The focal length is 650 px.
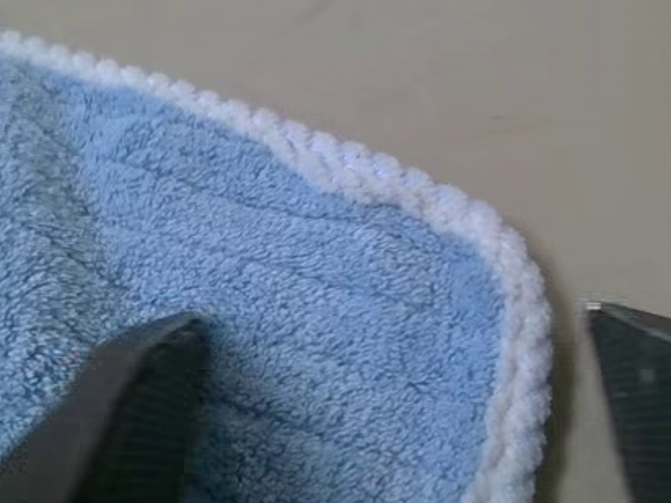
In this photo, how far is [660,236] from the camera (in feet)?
0.355

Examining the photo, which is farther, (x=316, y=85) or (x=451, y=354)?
(x=316, y=85)

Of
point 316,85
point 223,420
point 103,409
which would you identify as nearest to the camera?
point 103,409

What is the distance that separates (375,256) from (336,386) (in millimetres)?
22

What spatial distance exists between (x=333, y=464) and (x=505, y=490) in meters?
0.024

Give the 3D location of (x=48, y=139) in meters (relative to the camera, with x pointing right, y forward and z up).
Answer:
(-0.052, 0.116, 0.020)

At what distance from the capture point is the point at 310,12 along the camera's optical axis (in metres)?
0.143

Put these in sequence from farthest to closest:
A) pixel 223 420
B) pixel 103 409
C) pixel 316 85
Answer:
pixel 316 85 > pixel 223 420 > pixel 103 409

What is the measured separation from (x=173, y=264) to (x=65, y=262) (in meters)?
0.017

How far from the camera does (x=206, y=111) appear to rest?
120 millimetres

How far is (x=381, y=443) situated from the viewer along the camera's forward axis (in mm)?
88

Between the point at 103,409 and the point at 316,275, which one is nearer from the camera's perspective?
the point at 103,409

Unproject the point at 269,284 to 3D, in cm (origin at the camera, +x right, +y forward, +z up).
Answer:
(-1.1, 10.3, -0.5)

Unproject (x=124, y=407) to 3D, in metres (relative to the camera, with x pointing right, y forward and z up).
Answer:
(-0.022, 0.067, -0.016)

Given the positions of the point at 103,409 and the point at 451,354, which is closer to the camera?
the point at 103,409

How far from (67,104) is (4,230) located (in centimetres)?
3.2

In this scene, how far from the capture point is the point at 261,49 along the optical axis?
0.461 ft

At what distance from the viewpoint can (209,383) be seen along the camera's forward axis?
95mm

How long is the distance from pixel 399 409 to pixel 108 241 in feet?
0.181

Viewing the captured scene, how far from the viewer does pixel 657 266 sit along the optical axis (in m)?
0.106

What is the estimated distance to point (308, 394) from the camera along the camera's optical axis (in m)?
0.092

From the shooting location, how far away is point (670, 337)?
7.7 centimetres
